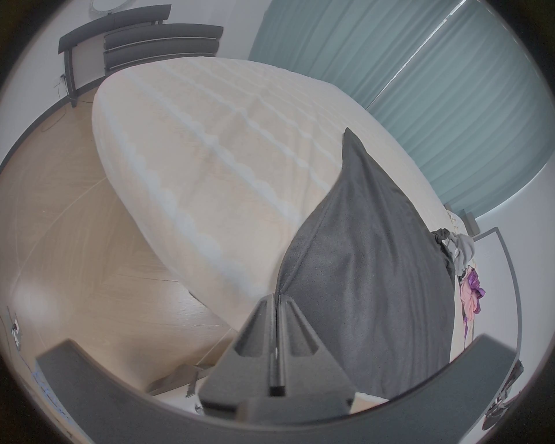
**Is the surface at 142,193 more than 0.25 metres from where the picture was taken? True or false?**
False

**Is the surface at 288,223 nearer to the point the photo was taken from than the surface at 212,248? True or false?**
False

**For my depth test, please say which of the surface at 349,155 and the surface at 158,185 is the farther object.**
The surface at 349,155

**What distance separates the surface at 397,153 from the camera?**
0.589 metres

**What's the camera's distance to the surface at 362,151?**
0.257 metres

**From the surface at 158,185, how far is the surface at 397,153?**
0.919 metres

